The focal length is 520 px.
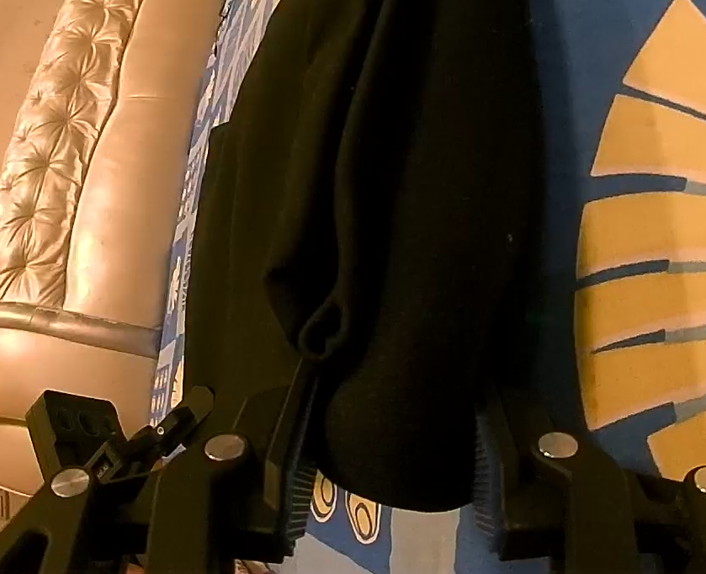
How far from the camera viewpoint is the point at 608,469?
71mm

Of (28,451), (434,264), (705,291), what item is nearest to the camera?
(705,291)

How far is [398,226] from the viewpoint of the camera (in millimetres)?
107

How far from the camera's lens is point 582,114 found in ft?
0.364

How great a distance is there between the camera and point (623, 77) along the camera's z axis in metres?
0.099

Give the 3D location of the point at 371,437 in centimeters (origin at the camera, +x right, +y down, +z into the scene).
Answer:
(0.3, 3.1, 10.3)

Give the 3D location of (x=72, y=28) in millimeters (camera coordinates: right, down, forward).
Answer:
(-910, -776, 1306)

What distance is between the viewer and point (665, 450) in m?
0.084

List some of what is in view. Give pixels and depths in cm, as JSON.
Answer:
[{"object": "pants", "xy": [393, 146], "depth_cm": 10.9}]

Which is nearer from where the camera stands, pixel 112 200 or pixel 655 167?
pixel 655 167

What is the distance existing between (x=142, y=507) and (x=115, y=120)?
1417 mm

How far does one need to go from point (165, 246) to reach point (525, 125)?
1.231m

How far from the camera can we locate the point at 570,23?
115 millimetres

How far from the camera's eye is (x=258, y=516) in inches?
2.87

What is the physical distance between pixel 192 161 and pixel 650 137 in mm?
1224

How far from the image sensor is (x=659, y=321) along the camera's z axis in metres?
0.090

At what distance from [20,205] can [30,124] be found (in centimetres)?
25.3

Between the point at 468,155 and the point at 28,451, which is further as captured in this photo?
the point at 28,451
